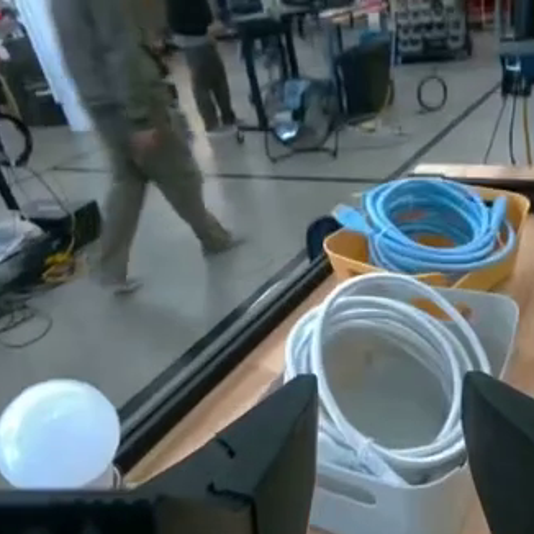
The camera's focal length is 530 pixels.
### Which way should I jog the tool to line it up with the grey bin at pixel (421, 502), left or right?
right

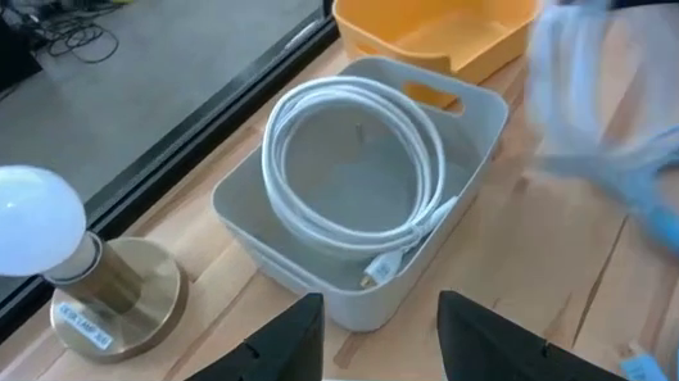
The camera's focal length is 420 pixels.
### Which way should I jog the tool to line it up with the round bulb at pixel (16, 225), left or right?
left

